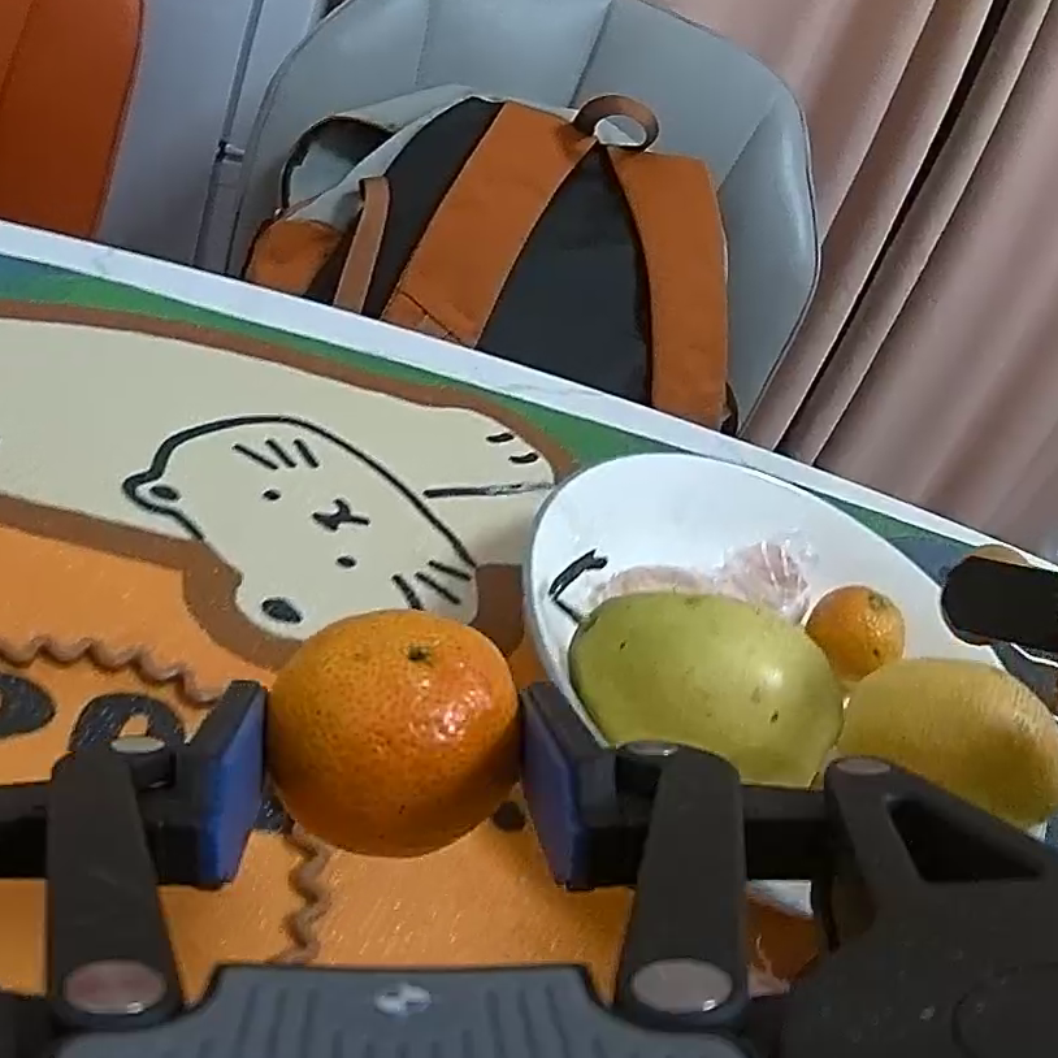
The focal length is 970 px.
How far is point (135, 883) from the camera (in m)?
0.073
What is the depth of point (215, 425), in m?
0.359
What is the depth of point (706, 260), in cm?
68.8
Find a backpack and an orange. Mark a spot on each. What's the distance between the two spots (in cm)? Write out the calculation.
Backpack: at (490, 226), depth ~ 66.8 cm
Orange: at (390, 742), depth ~ 13.0 cm
Offset in the image plane ~ 22.1 cm
Depth offset = 66.8 - 13.0 = 53.8 cm
Total distance = sqrt(offset in the image plane**2 + depth offset**2) = sqrt(22.1**2 + 53.8**2) = 58.2 cm
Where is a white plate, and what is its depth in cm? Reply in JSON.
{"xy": [650, 507], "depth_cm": 34.5}
